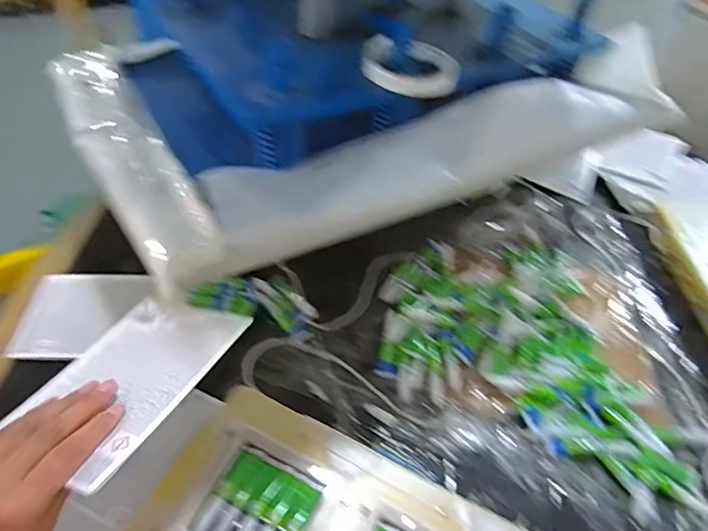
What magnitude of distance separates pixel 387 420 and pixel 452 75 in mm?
358

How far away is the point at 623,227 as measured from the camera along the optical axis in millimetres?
785

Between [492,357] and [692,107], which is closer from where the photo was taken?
[492,357]

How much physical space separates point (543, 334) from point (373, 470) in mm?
258

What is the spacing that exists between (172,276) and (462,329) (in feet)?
1.055

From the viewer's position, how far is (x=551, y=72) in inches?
27.08

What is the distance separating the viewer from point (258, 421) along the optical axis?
47.9 centimetres

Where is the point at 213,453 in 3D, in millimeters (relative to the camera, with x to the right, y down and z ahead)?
(-123, 164, 456)

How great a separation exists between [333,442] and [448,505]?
0.111 m

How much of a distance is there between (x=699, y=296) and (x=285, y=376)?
1.700 ft

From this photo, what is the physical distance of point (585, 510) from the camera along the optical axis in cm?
49.1

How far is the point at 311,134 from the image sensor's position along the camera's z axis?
517 millimetres

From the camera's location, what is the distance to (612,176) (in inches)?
33.82

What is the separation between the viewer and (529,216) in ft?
2.507

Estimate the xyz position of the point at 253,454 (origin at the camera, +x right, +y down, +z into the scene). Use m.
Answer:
(-0.088, 0.166, 0.459)

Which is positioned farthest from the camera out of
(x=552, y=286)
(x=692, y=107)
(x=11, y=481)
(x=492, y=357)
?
(x=692, y=107)

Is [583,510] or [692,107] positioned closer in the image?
[583,510]

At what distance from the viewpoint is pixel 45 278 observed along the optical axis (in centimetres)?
61.0

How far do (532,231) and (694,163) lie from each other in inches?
14.72

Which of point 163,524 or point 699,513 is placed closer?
point 163,524

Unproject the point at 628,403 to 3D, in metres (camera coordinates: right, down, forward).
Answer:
(0.287, 0.145, 0.554)

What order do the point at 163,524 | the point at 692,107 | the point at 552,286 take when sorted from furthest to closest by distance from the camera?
the point at 692,107 → the point at 552,286 → the point at 163,524

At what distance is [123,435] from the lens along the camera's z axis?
1.095 feet
